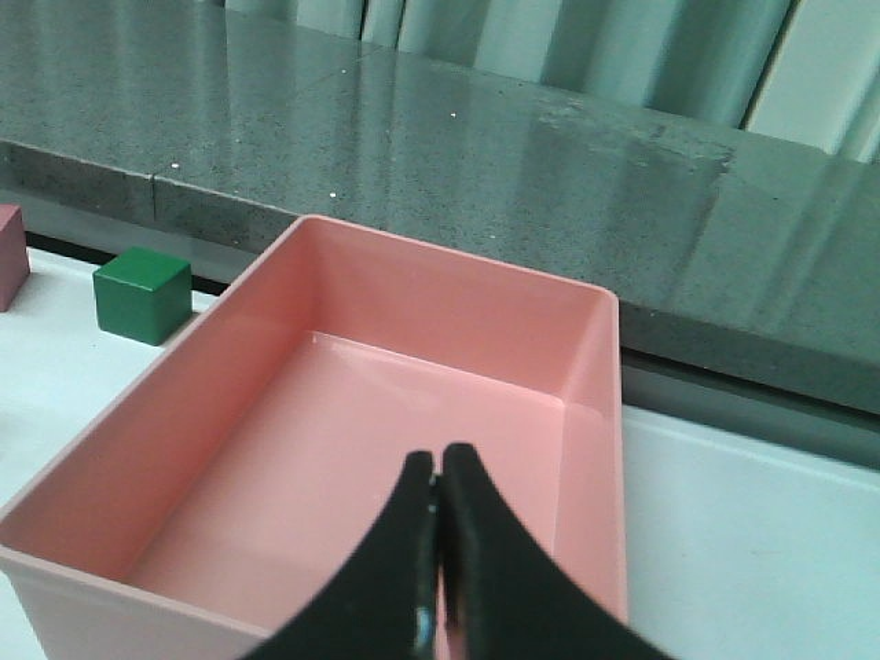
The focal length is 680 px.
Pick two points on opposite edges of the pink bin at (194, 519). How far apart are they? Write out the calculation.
Physical size ≈ 26.6 cm
Edge pixels: (72, 443), (619, 427)
Apparent size = √((619 − 72)² + (443 − 427)²) = 547 px
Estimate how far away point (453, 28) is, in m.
1.060
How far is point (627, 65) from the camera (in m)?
1.035
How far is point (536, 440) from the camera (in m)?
0.491
